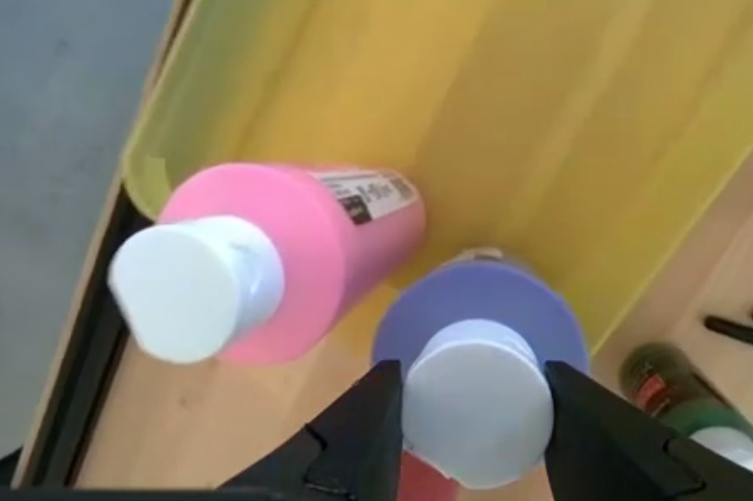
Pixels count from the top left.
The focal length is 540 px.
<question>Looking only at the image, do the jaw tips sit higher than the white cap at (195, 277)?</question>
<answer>No</answer>
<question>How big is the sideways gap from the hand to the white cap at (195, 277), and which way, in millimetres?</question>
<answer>Left by 52 mm</answer>
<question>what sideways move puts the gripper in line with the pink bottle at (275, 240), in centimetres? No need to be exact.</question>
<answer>Left by 4 cm</answer>
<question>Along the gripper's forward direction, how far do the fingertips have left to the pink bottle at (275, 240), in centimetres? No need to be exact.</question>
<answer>Approximately 2 cm</answer>
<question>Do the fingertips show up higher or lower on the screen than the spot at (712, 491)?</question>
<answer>Higher</answer>
